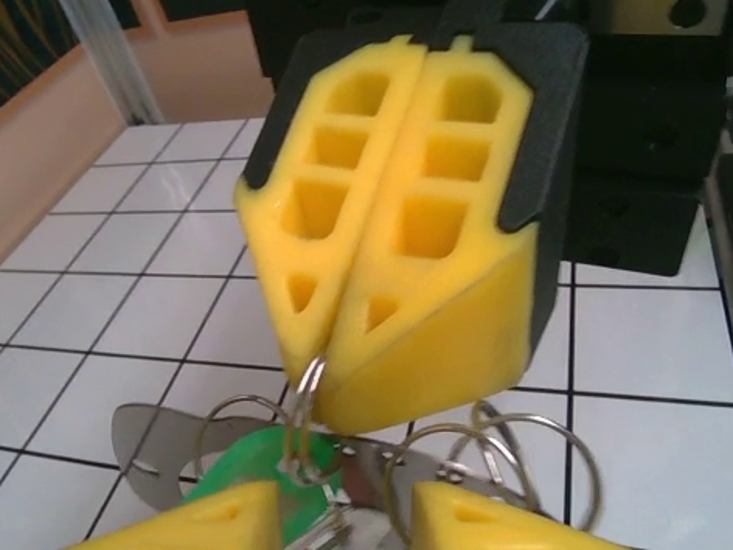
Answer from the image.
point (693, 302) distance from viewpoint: 44 cm
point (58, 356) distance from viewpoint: 53 cm
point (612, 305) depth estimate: 45 cm
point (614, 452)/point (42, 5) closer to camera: point (614, 452)
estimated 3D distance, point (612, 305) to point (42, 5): 76 cm
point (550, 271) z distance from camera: 10 cm
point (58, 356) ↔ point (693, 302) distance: 52 cm
